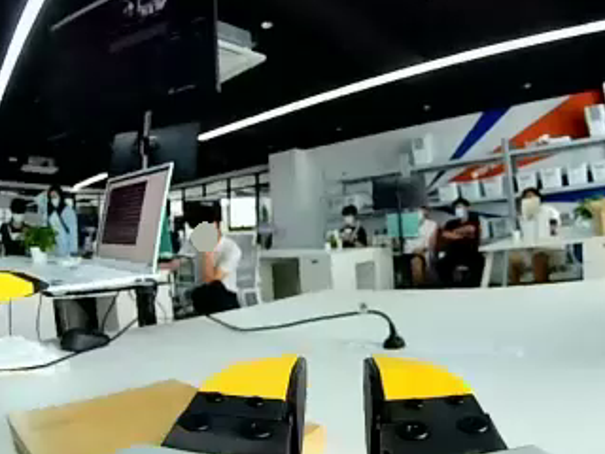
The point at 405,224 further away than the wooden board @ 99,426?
Yes.
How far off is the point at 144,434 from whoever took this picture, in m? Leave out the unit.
0.296
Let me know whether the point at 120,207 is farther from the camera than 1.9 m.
No.
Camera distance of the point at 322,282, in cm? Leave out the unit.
391.9
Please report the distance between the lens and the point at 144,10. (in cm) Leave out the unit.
81.6
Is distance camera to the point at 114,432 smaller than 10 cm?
No.
